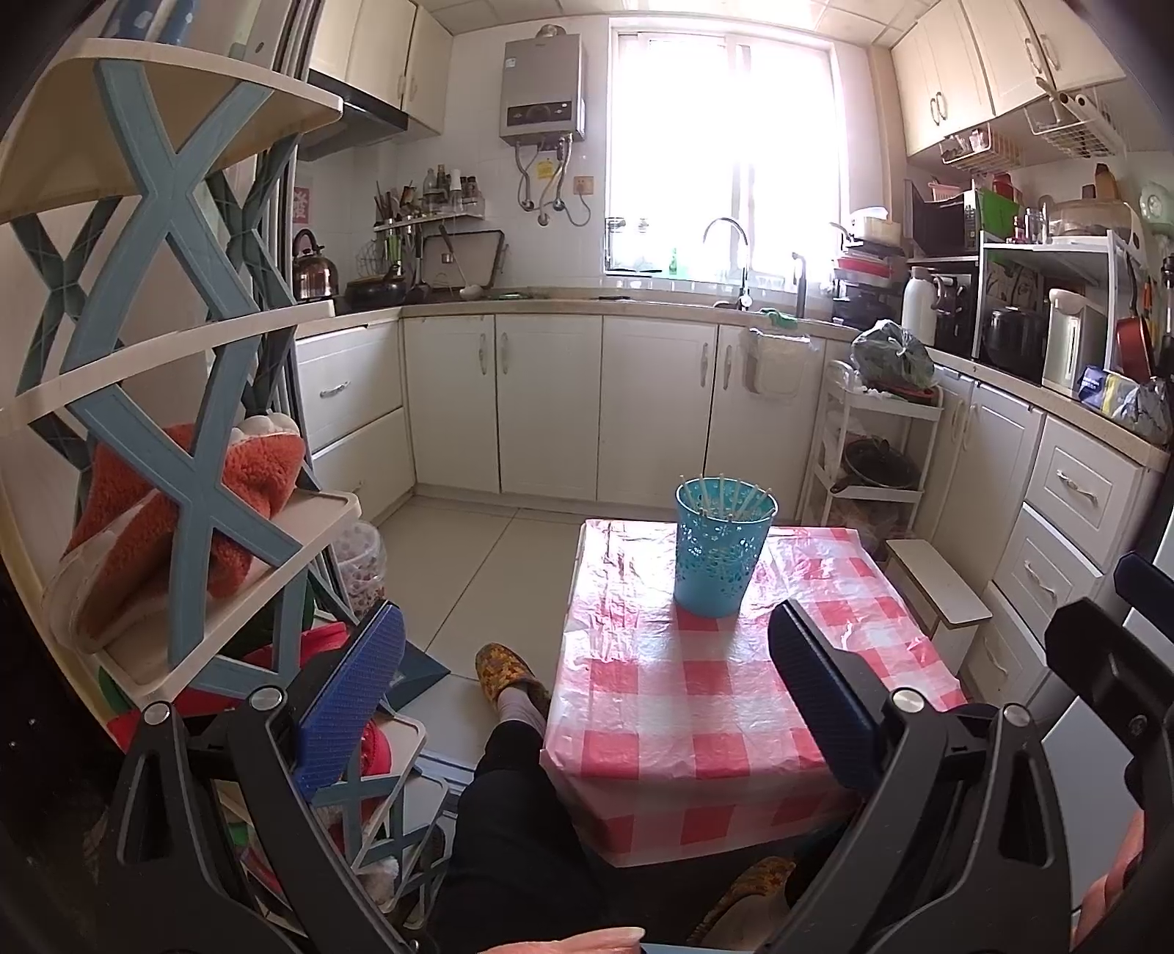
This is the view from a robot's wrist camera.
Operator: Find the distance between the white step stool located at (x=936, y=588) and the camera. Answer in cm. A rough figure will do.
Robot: 85 centimetres.
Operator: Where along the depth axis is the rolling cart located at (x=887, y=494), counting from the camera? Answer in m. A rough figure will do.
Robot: 1.20 metres.
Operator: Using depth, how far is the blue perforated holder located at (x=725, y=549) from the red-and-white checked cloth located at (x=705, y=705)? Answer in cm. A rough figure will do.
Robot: 19 centimetres.
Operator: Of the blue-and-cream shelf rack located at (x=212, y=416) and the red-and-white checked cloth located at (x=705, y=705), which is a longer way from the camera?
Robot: The red-and-white checked cloth.
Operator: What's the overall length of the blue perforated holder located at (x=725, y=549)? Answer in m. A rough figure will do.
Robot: 0.20 metres.
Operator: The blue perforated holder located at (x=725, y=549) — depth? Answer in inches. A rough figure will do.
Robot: 21 inches.
